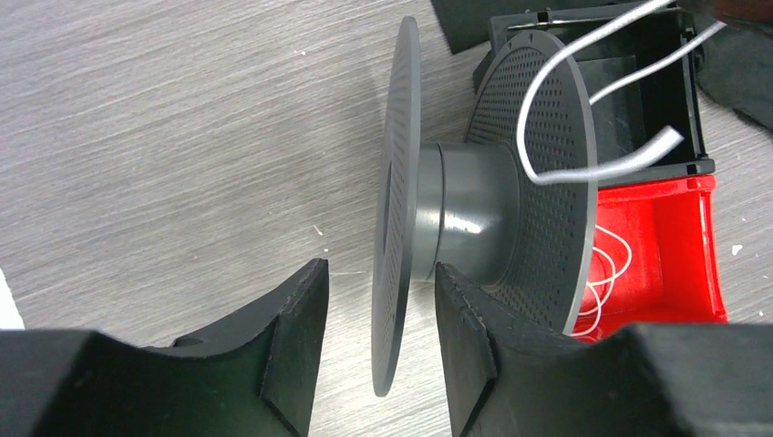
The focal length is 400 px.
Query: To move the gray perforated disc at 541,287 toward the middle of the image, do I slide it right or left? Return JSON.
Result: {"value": "left"}
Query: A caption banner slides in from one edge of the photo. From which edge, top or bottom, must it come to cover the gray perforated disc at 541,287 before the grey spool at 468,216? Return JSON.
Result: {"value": "bottom"}
